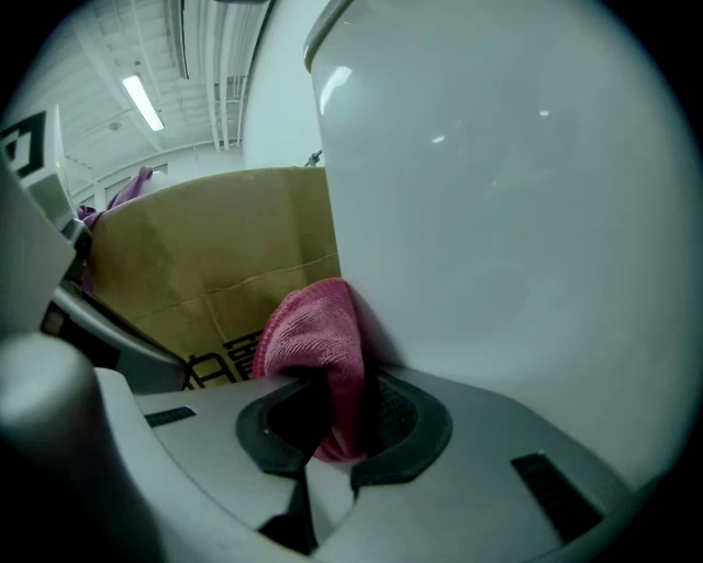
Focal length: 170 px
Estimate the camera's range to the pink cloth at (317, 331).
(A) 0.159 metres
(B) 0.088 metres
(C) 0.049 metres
B
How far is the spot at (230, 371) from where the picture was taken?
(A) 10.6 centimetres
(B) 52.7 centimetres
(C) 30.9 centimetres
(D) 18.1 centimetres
D
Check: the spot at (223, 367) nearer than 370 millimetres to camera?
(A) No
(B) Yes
B
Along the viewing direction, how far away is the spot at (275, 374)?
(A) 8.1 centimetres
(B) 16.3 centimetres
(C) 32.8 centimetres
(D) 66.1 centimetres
A
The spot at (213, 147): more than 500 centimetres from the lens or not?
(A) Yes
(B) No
B
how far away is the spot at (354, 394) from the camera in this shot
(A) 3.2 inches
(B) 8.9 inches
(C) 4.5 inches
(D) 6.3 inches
A
